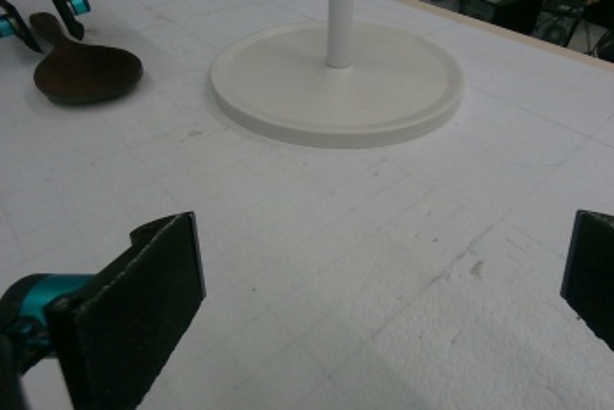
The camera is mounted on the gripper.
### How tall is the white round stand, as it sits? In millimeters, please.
23mm

